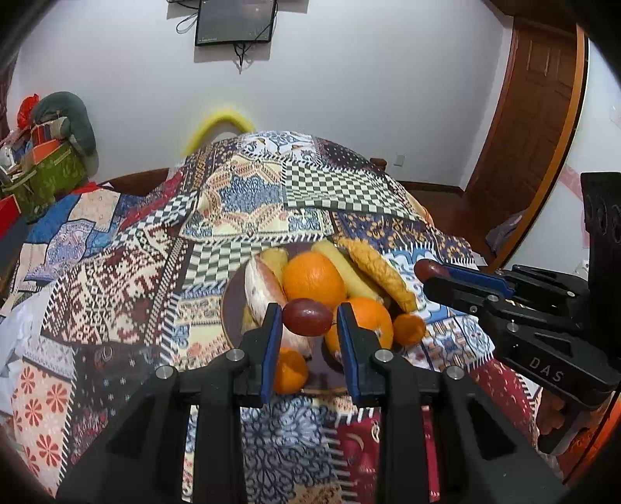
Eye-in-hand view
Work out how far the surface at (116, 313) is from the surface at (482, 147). 2467 millimeters
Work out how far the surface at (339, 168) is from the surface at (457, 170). 1935 millimeters
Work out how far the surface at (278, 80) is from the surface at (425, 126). 1123 millimeters
